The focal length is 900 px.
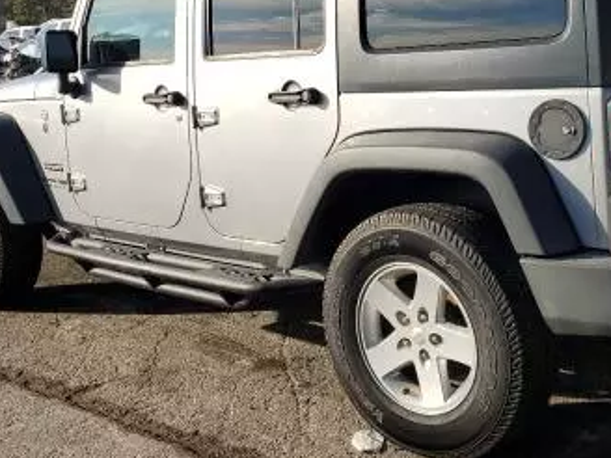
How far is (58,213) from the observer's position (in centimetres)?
511

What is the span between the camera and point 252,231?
395cm

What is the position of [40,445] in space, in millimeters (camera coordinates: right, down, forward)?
(-1024, 838, 3662)

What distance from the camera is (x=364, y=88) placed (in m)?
3.33

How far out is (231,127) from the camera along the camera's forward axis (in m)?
3.89

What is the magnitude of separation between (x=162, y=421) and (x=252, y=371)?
0.58 metres

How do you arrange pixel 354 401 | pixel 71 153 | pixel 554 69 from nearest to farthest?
1. pixel 554 69
2. pixel 354 401
3. pixel 71 153

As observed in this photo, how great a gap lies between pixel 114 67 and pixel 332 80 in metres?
1.53

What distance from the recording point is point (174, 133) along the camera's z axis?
165 inches

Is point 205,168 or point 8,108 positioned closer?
point 205,168

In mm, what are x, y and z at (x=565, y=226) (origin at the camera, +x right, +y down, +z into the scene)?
(830, -8, 2812)

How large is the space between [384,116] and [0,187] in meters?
2.65

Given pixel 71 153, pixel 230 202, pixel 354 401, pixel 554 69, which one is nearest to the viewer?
pixel 554 69

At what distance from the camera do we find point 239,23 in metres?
3.90

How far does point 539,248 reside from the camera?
9.14ft

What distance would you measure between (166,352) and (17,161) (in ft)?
4.78

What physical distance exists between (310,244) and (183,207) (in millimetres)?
924

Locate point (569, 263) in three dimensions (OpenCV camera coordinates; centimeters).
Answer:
(82, 11, 275)

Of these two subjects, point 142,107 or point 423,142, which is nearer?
point 423,142

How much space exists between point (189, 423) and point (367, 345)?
35.1 inches

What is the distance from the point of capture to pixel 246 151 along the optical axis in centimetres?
385

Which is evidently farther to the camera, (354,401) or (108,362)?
(108,362)

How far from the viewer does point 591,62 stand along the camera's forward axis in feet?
8.81
